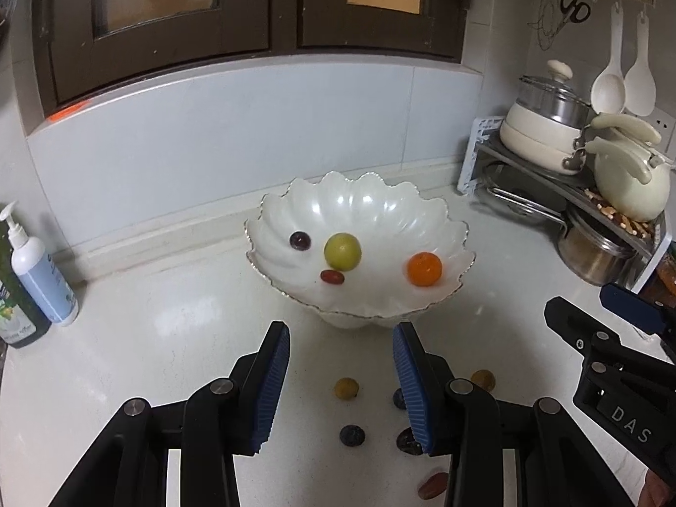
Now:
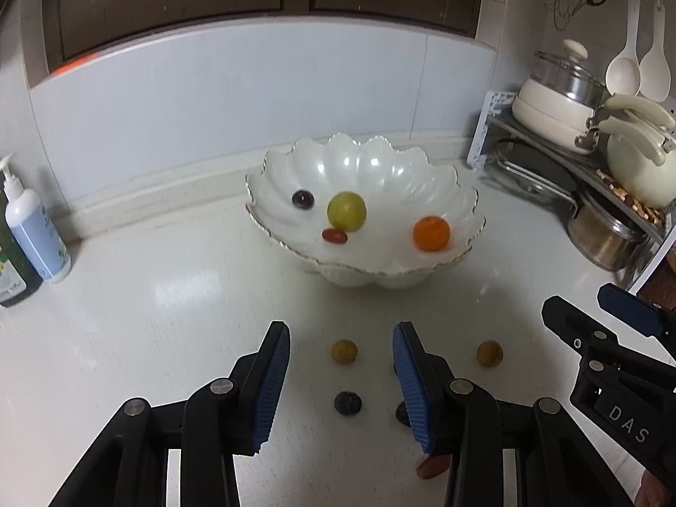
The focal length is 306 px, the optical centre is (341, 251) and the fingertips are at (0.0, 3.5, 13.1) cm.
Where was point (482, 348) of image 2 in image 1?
[476, 376]
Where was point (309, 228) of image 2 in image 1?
[307, 269]
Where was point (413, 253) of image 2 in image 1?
[407, 289]
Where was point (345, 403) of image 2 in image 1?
[350, 436]
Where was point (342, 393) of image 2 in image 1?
[346, 427]
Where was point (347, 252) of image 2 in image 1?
[345, 293]
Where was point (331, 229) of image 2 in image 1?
[329, 270]
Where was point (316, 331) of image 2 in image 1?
[318, 371]
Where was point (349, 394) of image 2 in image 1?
[353, 427]
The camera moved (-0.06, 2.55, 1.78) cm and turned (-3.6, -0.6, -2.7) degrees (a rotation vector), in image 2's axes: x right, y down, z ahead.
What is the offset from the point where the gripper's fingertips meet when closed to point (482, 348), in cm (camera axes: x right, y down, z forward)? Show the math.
Same point in image 1: (476, 376)
Lens distortion: too large to triangulate
Depth ≈ 26.0 cm
Right of the camera ≈ 13.6 cm
Down from the camera ≈ 9.3 cm
Offset = (right, down, depth) − fingertips = (13.6, 9.3, 26.0) − (0.0, 3.5, 13.1) = (13.6, 5.8, 12.9) cm
Would closing now pinch that exact spot? no
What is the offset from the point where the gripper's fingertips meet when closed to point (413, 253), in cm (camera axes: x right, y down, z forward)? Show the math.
Same point in image 1: (407, 289)
Lens distortion: too large to triangulate
Depth ≈ 35.7 cm
Right of the camera ≈ 8.6 cm
Down from the camera ≈ 0.2 cm
Offset = (right, down, depth) − fingertips = (8.6, 0.2, 35.7) − (0.0, 3.5, 13.1) = (8.6, -3.3, 22.6) cm
Would closing now pinch that exact spot? no
